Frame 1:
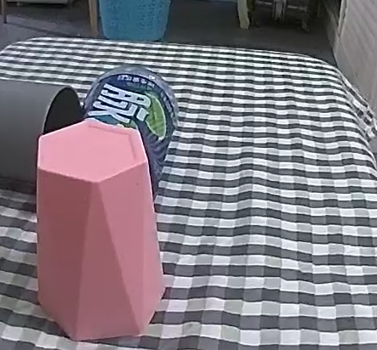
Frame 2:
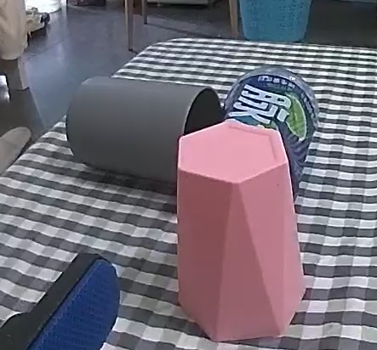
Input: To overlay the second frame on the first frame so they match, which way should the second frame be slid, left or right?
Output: Left
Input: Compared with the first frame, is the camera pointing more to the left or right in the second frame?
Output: Left
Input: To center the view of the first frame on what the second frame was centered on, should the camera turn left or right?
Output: Left
